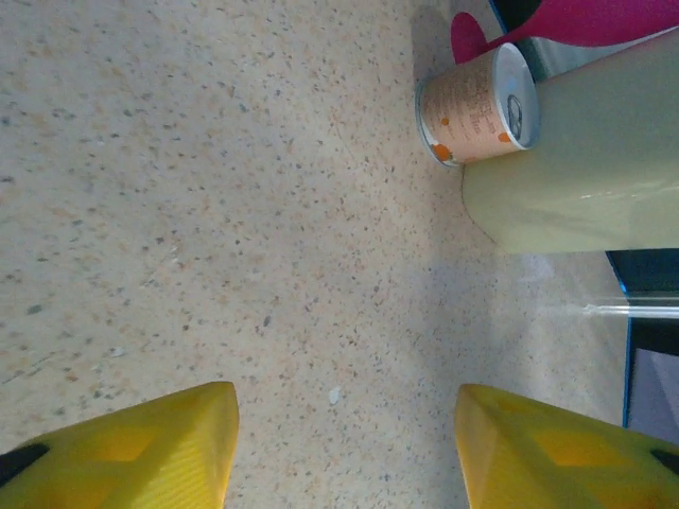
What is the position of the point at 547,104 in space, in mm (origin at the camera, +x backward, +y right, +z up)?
(-321, 164, 117)

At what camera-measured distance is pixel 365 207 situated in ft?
0.867

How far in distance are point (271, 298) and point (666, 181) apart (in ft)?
0.868

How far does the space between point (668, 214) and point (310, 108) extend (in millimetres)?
261

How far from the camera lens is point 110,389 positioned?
154 millimetres

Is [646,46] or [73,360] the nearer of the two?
[73,360]

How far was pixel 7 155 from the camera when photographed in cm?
13.8

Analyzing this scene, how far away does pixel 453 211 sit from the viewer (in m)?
0.341

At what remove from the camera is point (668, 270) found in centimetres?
72.1

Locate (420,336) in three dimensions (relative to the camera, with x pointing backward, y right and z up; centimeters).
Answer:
(-29.5, 5.8, -5.9)

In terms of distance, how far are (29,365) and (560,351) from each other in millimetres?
524

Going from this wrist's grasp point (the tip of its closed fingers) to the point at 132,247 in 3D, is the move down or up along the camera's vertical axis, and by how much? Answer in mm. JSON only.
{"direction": "up", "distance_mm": 37}

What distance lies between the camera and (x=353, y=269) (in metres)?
0.252

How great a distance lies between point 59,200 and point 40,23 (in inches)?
2.52

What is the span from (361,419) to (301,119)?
0.178 metres

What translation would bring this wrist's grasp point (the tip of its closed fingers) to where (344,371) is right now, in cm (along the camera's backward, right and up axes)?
(-14.6, 0.2, -3.4)

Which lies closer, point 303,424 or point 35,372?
point 35,372

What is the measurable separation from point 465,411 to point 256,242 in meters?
0.140

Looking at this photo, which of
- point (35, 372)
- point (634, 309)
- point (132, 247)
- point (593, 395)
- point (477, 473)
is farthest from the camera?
point (634, 309)

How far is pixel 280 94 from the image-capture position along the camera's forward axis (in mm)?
222

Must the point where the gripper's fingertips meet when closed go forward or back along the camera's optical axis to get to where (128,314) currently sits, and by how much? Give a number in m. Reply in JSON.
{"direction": "forward", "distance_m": 0.068}

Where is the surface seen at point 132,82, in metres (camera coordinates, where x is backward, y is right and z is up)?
(-0.168, -0.085, 0.071)

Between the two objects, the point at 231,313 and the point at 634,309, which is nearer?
the point at 231,313

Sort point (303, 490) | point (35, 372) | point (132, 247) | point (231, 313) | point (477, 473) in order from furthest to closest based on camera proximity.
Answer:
point (303, 490), point (231, 313), point (132, 247), point (35, 372), point (477, 473)

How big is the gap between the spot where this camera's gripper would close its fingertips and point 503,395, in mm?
34

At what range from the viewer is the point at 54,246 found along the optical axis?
14.5cm

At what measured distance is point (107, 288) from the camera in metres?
0.156
